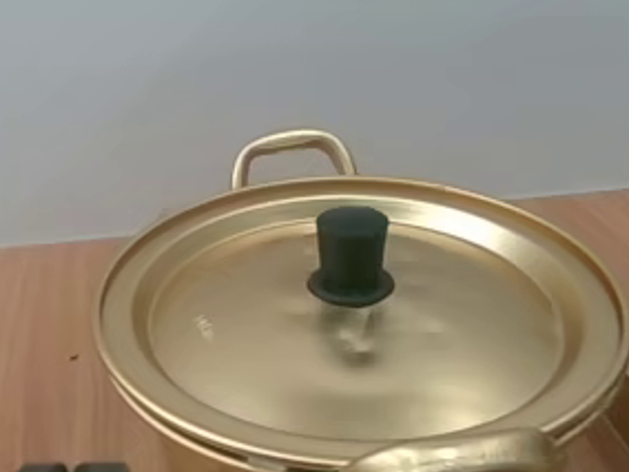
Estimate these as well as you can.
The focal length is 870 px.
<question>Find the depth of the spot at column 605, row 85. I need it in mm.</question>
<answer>Approximately 498 mm.</answer>
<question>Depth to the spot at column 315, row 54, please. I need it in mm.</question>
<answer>It's 460 mm away.</answer>
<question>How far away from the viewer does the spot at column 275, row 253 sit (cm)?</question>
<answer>Estimated at 31.0 cm.</answer>
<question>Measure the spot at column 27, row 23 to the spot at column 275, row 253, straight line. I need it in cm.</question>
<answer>Looks like 20.4 cm.</answer>
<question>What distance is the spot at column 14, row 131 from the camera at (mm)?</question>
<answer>It's 445 mm away.</answer>
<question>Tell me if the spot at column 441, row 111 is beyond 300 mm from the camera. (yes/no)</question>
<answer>Yes.</answer>
